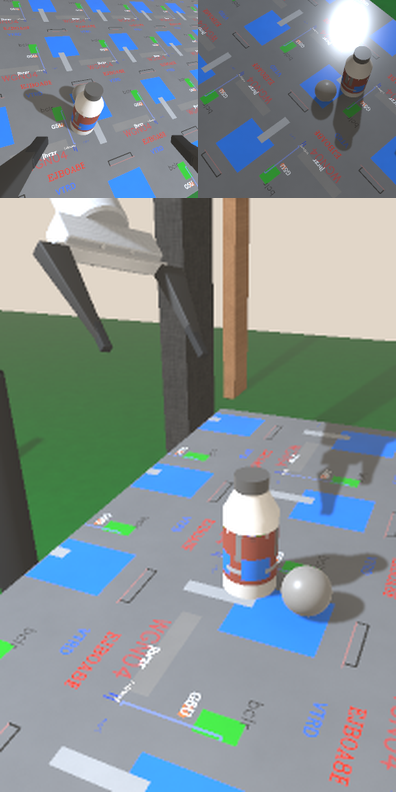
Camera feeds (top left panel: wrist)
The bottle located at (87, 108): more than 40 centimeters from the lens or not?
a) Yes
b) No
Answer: b) No
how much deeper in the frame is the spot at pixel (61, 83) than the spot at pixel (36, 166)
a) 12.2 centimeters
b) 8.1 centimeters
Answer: a) 12.2 centimeters
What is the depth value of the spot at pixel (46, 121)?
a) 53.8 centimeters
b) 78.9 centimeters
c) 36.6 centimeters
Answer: c) 36.6 centimeters
